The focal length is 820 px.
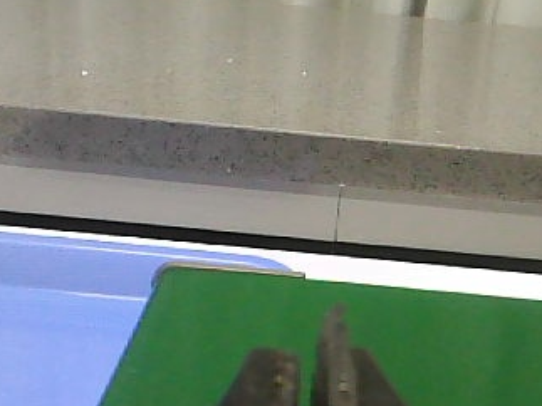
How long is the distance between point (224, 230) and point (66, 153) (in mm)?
130

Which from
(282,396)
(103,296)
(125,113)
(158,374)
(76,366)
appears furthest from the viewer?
(125,113)

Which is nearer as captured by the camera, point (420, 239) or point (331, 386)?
point (331, 386)

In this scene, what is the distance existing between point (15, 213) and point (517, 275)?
0.39m

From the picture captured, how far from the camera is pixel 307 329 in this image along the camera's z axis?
1.283 ft

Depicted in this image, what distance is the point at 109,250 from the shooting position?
53.9 cm

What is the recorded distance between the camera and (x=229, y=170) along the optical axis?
24.10 inches

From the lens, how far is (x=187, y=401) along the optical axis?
13.12 inches

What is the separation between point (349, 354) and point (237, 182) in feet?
1.66

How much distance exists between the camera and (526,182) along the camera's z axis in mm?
592

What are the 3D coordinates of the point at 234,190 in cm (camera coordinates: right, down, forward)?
(-2.8, -0.9, 62.3)

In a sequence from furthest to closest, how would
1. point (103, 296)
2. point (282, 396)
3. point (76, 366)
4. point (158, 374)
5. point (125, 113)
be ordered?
point (125, 113) > point (103, 296) > point (76, 366) > point (158, 374) > point (282, 396)

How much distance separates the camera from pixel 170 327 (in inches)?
15.17

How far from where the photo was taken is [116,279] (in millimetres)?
540

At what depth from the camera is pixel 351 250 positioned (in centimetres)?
63.0

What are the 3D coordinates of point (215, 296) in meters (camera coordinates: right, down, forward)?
(-0.028, 0.047, 0.415)

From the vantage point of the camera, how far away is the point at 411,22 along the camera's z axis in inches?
42.92

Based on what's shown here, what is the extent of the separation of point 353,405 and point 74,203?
0.57 metres

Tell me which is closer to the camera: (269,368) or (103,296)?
(269,368)

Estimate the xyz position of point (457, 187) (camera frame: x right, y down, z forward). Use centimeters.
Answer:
(13.7, -1.2, 59.9)

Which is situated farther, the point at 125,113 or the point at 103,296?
the point at 125,113

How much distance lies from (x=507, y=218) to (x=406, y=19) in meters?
0.57

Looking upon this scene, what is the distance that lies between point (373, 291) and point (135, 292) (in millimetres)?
181
